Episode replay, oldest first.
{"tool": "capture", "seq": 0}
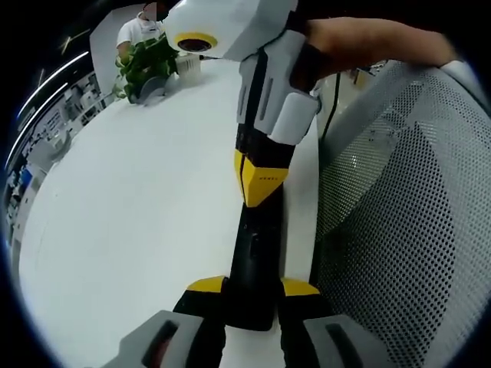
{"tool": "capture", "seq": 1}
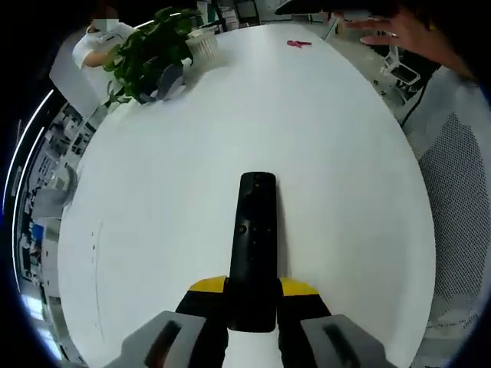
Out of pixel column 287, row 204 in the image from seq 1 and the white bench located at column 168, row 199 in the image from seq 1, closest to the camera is pixel column 287, row 204 in the image from seq 1.
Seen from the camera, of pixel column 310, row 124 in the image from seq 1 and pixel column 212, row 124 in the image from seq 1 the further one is pixel column 212, row 124 in the image from seq 1.
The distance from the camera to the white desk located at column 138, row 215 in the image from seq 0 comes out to 15.4 centimeters.
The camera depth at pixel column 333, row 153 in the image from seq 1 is 17.9 centimeters.
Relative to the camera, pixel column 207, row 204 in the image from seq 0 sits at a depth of 16.2 centimeters.
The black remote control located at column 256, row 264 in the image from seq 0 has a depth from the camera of 11.3 centimeters.
